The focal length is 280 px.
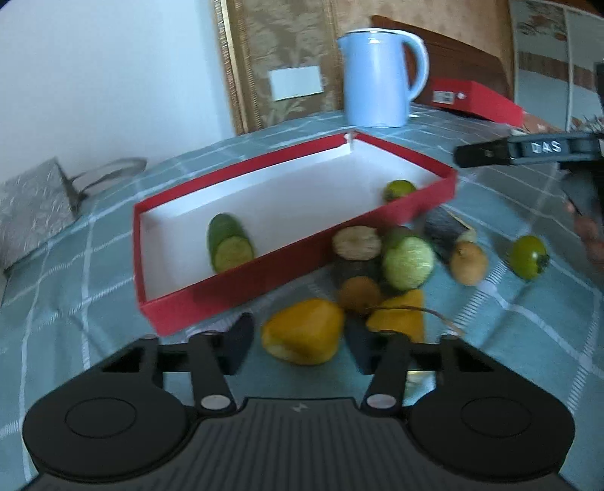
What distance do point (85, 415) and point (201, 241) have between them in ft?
0.749

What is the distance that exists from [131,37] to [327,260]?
0.738 meters

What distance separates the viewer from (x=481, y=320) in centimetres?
15.5

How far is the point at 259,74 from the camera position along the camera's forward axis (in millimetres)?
637

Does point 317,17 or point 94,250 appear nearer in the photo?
point 94,250

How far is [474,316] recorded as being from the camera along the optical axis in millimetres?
158

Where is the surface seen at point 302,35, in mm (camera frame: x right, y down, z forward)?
(9, -626, 644)

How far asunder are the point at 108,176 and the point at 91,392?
619 mm

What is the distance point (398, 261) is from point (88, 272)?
302 millimetres

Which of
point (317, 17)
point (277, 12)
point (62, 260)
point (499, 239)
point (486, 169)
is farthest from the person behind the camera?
point (317, 17)

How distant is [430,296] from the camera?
0.586 feet

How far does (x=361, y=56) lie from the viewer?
0.489 meters

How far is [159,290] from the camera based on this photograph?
21.1cm

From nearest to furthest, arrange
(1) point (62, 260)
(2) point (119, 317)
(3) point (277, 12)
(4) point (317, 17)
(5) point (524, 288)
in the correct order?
(5) point (524, 288), (2) point (119, 317), (1) point (62, 260), (3) point (277, 12), (4) point (317, 17)

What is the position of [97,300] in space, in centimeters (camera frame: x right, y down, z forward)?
(-18.6, 4.5, 20.9)

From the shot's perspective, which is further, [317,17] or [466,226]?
[317,17]

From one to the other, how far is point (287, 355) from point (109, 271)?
0.217 meters

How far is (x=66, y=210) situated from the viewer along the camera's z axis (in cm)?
33.3

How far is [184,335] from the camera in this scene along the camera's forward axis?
0.176m

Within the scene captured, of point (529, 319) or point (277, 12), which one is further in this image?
point (277, 12)

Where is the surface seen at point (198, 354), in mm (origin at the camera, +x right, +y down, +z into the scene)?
(-32, 33, 82)

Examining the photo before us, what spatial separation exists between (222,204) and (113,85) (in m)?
0.543

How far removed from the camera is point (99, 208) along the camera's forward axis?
0.388 metres
